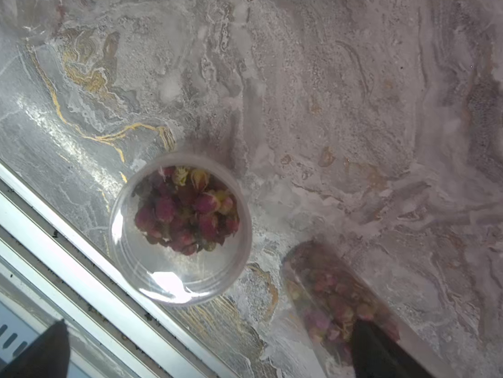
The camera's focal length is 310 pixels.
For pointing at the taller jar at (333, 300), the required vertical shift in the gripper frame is down.
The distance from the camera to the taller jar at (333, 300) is 197 millimetres.
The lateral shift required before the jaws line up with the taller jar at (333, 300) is 80 millimetres to the right.
